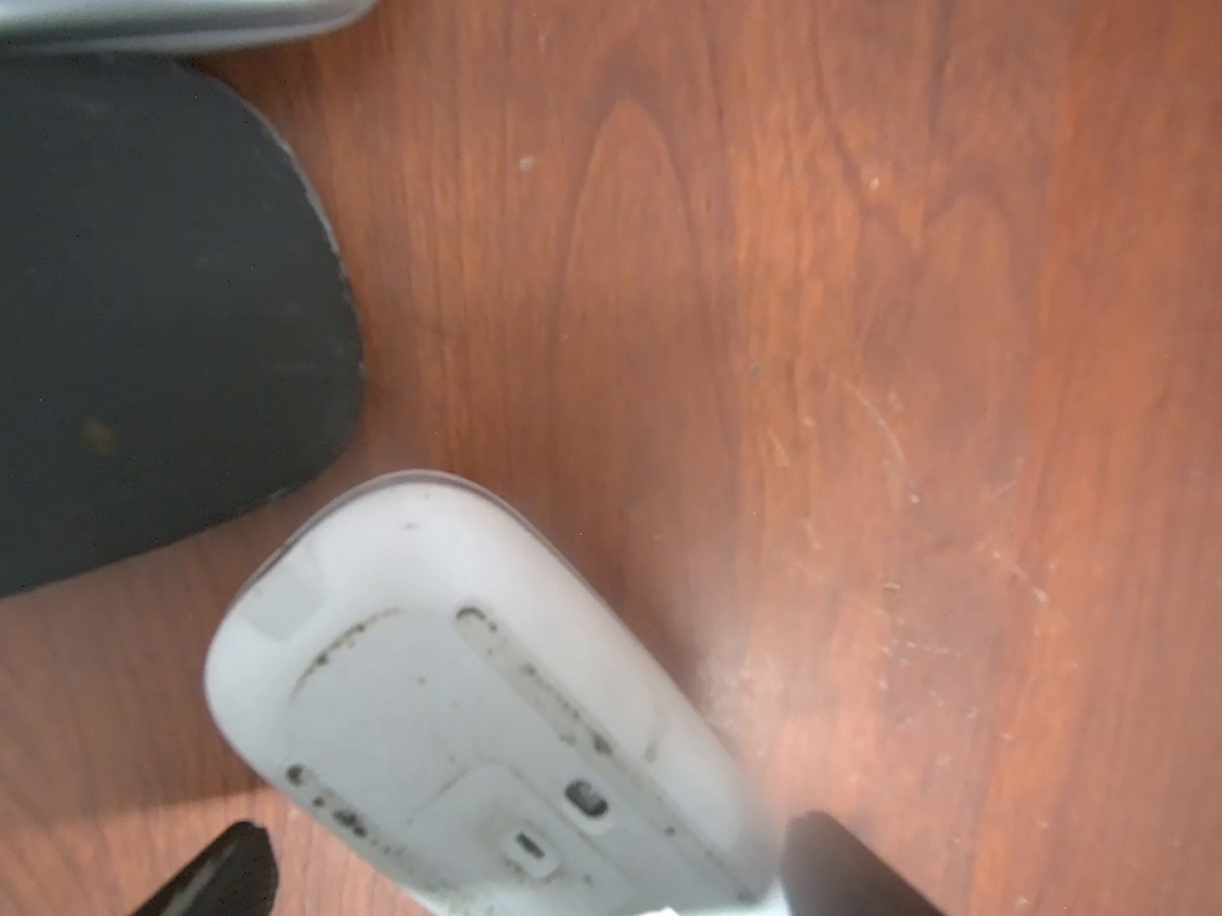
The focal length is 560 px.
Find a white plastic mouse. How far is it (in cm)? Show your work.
Position in the image: (433, 687)
Edges: (397, 881), (637, 641)
Apparent size = √((637 - 397)² + (881 - 641)²) = 339 px
True size ≈ 5.1 cm
Distance = focal length × true size / apparent size = 560 × 5.1 / 339 = 8.4 cm
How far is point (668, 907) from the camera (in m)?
0.095
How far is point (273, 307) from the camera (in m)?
0.078
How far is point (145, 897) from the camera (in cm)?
11.2
